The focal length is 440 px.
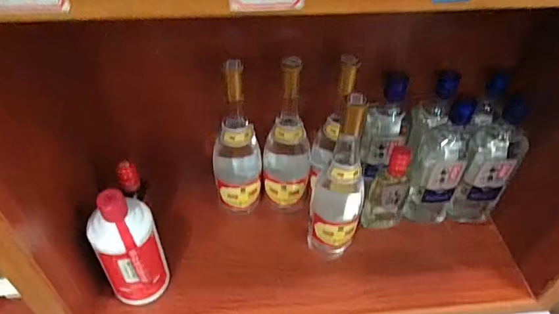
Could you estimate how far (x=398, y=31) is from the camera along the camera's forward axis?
66.4cm

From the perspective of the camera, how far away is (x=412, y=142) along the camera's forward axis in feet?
2.100

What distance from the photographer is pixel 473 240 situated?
69.1cm

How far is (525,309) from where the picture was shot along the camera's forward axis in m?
0.623

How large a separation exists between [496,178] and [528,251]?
0.390ft

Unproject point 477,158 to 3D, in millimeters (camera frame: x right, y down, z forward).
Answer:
(284, 2, 626)

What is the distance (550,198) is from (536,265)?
0.345 feet

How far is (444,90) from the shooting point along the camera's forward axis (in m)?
0.615

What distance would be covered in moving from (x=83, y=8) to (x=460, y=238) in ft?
2.099

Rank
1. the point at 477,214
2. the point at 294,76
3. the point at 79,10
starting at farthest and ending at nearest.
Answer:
the point at 477,214 → the point at 294,76 → the point at 79,10

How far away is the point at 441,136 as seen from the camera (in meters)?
0.613

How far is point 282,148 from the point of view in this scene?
656 millimetres

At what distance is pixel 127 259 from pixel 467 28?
0.550 metres

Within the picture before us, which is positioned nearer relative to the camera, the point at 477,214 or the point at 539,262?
the point at 539,262

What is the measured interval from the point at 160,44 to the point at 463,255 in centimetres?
54.6

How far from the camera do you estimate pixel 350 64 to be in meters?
0.558

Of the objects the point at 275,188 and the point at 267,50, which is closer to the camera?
the point at 267,50

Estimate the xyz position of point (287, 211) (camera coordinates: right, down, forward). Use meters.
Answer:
(0.013, 0.093, 0.751)

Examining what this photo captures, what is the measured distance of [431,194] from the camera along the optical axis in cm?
66.4

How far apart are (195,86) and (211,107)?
4.4 cm

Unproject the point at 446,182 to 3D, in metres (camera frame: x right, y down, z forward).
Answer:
(0.246, 0.038, 0.641)

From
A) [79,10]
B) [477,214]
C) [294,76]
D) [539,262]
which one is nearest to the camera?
[79,10]

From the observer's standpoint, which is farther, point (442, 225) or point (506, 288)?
point (442, 225)
